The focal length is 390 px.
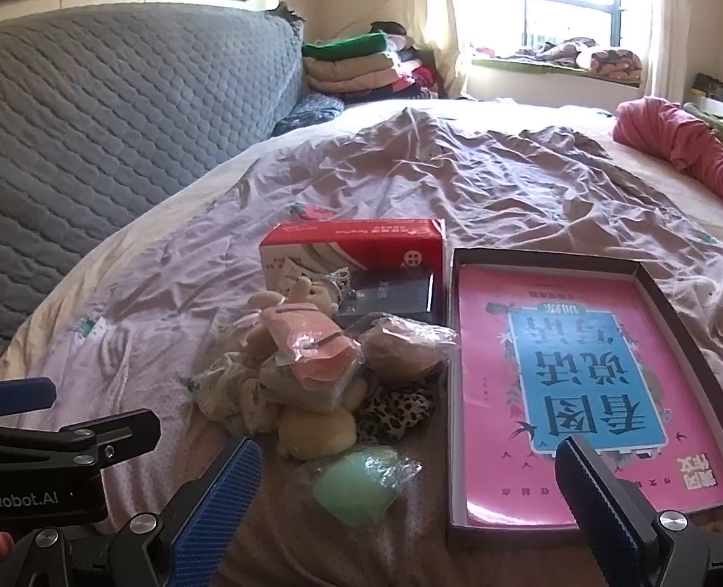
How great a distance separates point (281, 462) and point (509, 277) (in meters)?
0.29

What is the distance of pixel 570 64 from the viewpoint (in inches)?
95.39

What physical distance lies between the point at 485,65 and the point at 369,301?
115.45 inches

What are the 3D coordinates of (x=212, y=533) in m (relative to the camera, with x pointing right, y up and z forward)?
(-0.038, -0.055, 0.076)

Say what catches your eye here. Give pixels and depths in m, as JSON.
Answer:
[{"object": "green pouch", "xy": [358, 484], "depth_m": 0.201}, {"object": "shallow box", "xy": [609, 362], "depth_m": 0.285}, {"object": "red carton", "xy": [349, 243], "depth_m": 0.354}, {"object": "bed", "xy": [546, 182], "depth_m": 0.659}]

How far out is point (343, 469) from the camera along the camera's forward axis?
0.682 ft

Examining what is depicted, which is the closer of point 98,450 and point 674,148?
point 98,450

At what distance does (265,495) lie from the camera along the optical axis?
224 mm

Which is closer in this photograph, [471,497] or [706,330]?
[471,497]

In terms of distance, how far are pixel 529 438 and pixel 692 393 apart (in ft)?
0.54

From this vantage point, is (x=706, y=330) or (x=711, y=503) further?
(x=706, y=330)

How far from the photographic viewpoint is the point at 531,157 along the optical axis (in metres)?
0.79

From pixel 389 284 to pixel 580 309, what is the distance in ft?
0.65

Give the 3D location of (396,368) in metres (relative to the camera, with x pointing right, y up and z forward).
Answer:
(0.023, -0.049, 0.252)

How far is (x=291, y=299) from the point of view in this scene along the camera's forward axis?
0.31m

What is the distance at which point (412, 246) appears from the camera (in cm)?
34.4

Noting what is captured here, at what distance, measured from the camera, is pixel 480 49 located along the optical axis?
2.79 meters

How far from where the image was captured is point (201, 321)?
1.309ft
